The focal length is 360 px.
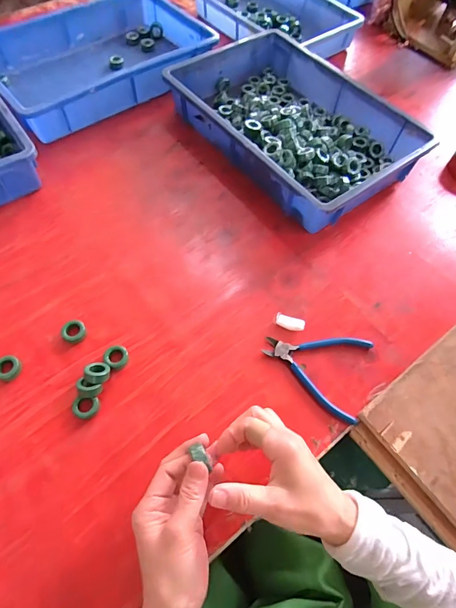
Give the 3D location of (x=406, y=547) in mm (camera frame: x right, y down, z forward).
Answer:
(151, 205, 303)

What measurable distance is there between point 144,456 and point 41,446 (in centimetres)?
12.1

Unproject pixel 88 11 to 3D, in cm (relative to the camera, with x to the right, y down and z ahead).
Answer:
(-31.3, -65.5, 80.6)

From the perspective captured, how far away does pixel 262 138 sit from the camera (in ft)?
2.039

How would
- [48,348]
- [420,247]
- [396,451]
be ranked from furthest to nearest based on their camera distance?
[420,247] > [48,348] > [396,451]

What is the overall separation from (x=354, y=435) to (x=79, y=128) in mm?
705

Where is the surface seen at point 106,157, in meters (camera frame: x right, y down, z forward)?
(-0.227, -0.274, 0.670)

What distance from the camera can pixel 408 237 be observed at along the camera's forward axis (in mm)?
599

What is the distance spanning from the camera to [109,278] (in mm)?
535

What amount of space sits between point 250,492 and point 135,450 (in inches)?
6.97

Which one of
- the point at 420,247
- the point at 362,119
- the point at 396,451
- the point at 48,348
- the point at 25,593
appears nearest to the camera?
the point at 25,593

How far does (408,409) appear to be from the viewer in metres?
0.456

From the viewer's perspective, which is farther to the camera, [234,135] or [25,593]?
[234,135]

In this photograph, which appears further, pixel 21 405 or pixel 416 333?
pixel 416 333

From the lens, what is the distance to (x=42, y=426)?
0.432m

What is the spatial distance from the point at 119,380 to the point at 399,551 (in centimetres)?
34.5

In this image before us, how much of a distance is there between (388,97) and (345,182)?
0.399 meters

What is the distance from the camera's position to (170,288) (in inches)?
21.08

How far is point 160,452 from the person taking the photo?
0.426m

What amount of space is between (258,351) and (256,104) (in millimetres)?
481

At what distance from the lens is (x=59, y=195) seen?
1.998ft

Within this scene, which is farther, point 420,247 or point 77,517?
point 420,247

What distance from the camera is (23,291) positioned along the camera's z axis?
0.510 m
